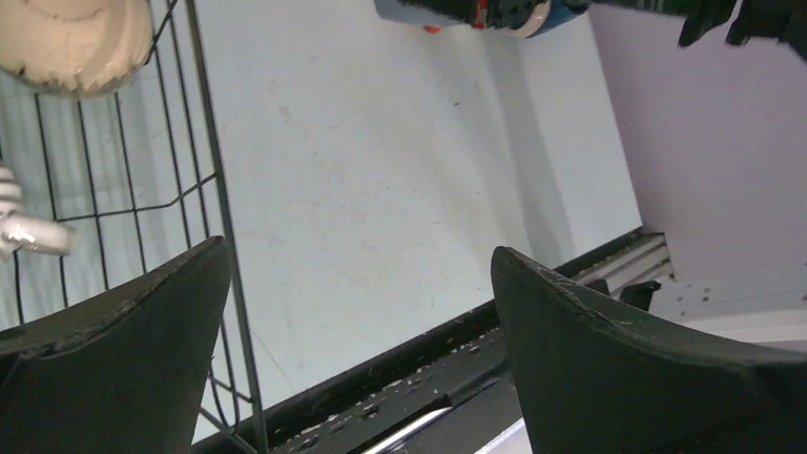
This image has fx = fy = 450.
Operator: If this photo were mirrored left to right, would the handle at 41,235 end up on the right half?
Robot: yes
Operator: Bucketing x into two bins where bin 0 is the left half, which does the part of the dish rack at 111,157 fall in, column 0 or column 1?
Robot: column 0
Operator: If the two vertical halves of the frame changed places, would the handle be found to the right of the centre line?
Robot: yes
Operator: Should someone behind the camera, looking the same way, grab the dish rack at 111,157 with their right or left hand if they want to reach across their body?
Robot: right
